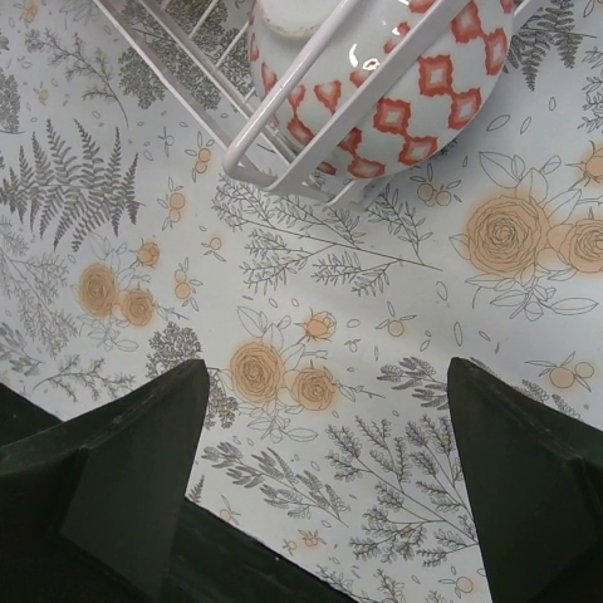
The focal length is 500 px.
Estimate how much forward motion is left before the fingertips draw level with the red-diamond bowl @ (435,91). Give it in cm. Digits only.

9.6

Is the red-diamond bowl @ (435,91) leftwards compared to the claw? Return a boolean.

False

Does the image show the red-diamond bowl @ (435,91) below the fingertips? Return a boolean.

False

